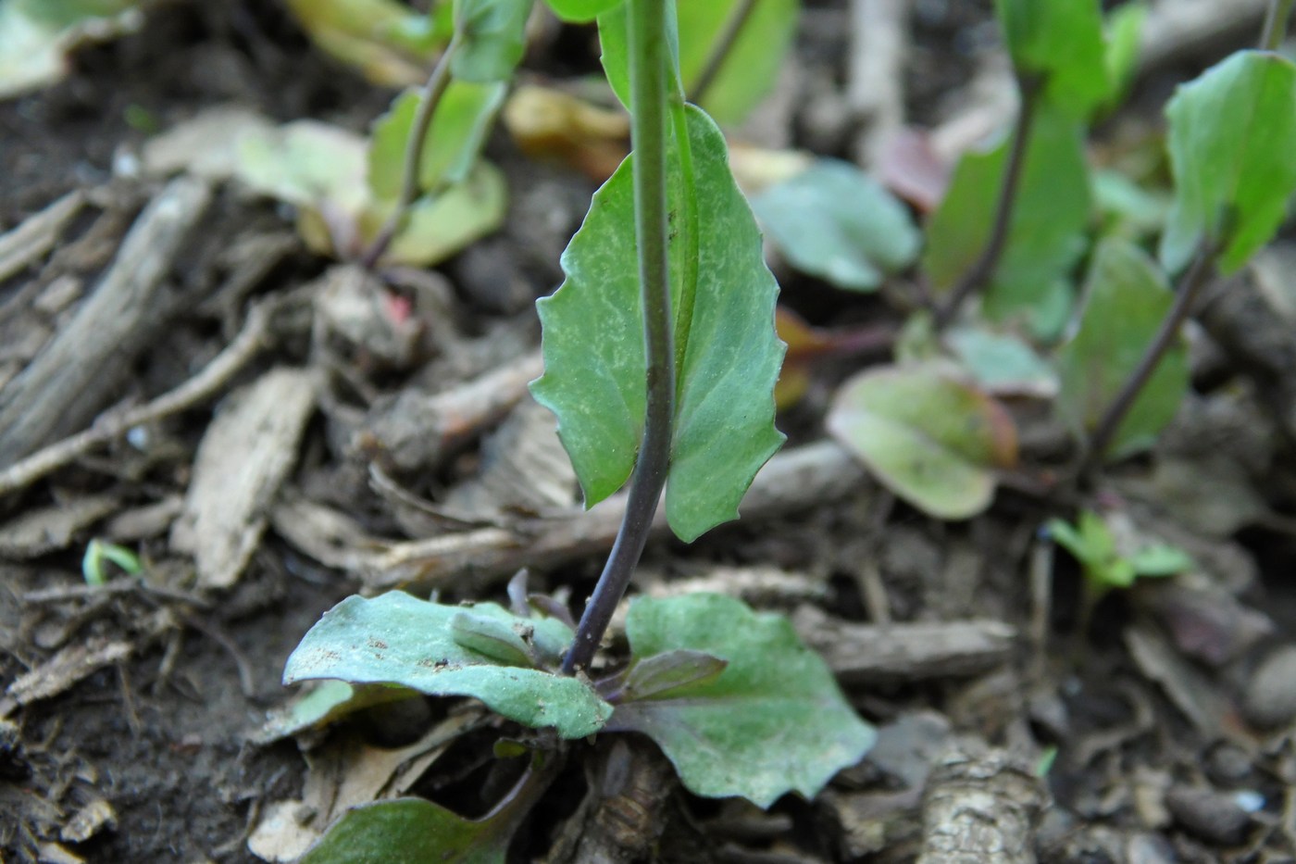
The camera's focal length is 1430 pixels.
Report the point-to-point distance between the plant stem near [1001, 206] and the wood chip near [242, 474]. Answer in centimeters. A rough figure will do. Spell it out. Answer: eight centimetres
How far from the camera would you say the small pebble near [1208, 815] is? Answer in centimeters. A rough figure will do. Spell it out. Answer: twelve centimetres
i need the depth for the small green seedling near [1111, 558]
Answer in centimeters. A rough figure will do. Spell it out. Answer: fourteen centimetres
